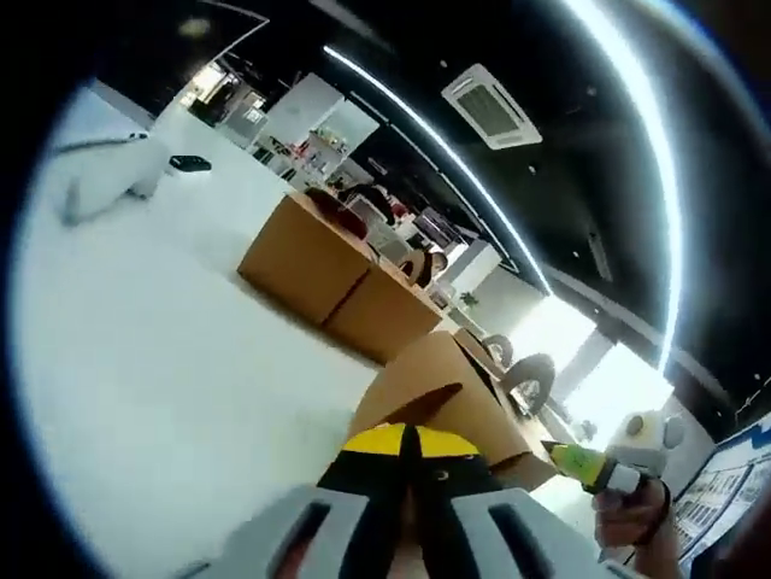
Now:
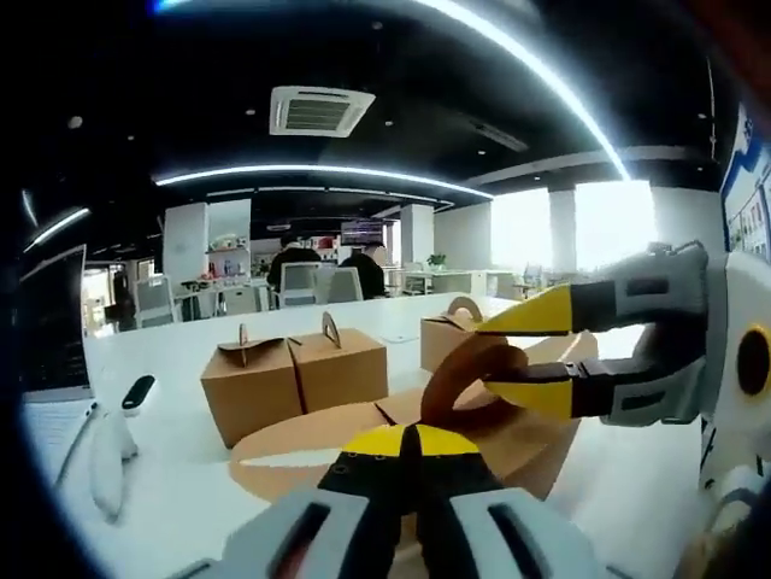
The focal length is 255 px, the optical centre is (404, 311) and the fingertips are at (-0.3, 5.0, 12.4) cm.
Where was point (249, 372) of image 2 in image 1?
[334, 231]
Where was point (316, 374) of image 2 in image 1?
[377, 286]
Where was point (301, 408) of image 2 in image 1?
[331, 311]
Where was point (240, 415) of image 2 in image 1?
[281, 261]
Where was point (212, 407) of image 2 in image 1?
[266, 230]
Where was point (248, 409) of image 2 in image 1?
[295, 263]
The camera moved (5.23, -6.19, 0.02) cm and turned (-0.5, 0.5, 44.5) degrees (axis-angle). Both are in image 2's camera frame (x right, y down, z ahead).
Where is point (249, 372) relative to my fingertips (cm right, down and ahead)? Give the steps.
Same point in image 1: (334, 231)
Lens distortion: too large to triangulate
Depth ≈ 19.9 cm
Right of the camera ≈ -14.3 cm
Down from the camera ≈ 5.6 cm
From the fingertips = (right, down, depth) - fingertips = (-14.3, 5.6, 19.9) - (-0.3, 5.0, 12.4) = (-14.0, 0.6, 7.5) cm
Is that point where the fingertips would close? no
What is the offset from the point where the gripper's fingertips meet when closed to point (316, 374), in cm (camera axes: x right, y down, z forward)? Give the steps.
Same point in image 1: (377, 286)
Lens distortion: too large to triangulate
Depth ≈ 23.5 cm
Right of the camera ≈ -8.7 cm
Down from the camera ≈ 6.2 cm
From the fingertips = (right, down, depth) - fingertips = (-8.7, 6.2, 23.5) - (-0.3, 5.0, 12.4) = (-8.4, 1.2, 11.1) cm
Is that point where the fingertips would close? no
